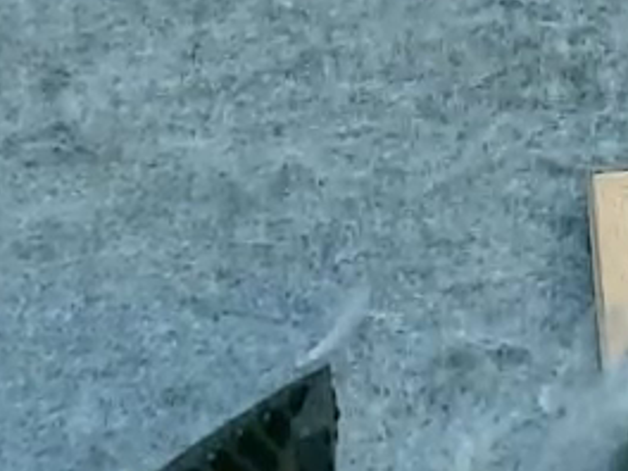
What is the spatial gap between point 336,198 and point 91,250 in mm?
44

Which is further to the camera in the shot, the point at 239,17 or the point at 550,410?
the point at 239,17

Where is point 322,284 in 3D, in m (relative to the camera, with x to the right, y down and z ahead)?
(0.001, 0.008, 0.186)

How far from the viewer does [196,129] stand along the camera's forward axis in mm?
194

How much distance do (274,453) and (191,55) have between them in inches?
3.88

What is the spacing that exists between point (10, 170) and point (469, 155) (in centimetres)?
8.2

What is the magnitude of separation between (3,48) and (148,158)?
35 mm

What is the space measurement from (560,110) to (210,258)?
67 mm

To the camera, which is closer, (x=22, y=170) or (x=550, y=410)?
(x=550, y=410)

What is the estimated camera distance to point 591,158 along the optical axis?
185mm

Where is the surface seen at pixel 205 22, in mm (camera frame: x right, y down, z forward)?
(-20, -39, 198)

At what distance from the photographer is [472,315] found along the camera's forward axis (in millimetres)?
182

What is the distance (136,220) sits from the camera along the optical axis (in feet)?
0.63

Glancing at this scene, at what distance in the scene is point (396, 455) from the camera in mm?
178

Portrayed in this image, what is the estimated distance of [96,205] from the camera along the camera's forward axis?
0.635 ft

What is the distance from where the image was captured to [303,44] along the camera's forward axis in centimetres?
19.6

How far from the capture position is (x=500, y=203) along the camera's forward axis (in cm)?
18.5

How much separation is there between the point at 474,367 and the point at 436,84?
2.00 inches

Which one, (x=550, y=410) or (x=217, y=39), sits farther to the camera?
(x=217, y=39)

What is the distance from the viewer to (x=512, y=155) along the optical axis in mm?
187

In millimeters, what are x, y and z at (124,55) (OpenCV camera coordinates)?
(-34, -33, 199)
